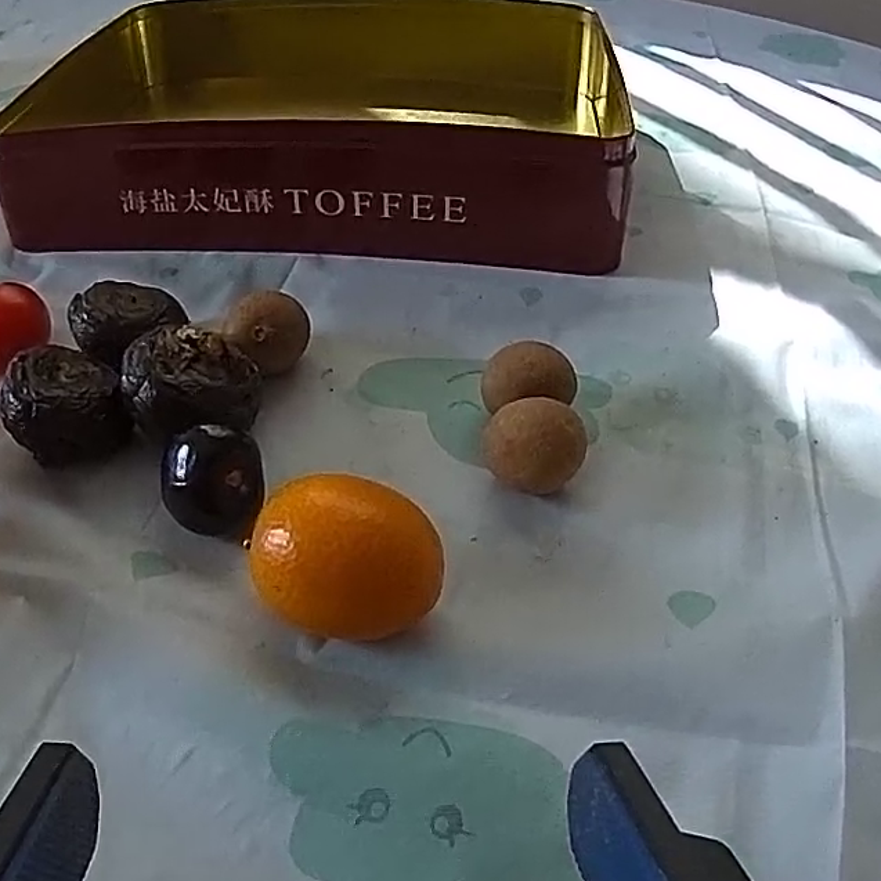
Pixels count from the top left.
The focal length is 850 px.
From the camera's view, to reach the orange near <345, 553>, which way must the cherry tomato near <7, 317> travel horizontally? right
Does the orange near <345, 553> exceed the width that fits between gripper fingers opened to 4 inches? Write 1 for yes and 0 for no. 0
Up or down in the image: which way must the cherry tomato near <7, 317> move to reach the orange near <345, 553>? down
